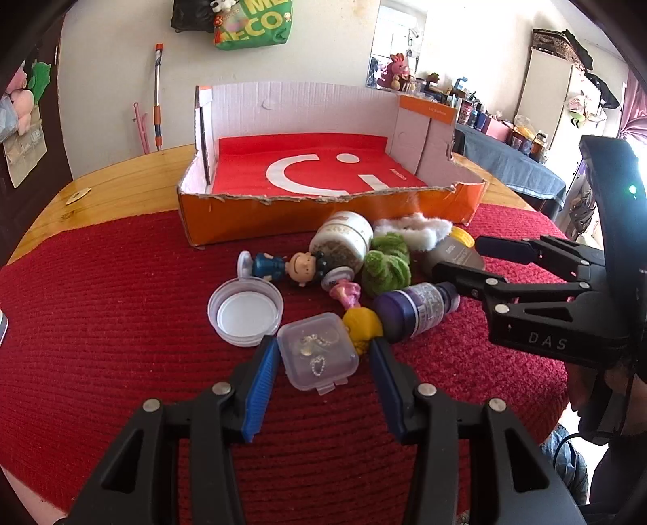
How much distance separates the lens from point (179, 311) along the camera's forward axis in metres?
0.132

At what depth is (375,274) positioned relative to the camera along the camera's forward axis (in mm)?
140

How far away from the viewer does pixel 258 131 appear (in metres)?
0.287

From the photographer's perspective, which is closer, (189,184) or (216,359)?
(216,359)

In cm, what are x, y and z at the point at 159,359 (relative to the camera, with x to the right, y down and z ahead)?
(-9.0, 4.4, 10.9)

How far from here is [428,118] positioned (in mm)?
256

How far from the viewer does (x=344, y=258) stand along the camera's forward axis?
14.5cm

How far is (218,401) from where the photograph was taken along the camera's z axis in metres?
0.067

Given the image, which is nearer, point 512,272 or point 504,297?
point 504,297

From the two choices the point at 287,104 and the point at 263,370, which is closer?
the point at 263,370

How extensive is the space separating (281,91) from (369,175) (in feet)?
0.543

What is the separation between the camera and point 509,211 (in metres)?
0.297

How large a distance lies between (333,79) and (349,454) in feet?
4.497

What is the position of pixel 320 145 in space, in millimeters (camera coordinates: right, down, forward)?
(-4, -195, 321)

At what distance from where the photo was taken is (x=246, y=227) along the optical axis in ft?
0.538

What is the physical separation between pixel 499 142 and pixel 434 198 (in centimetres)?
128.3

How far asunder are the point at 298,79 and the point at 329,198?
119.5cm
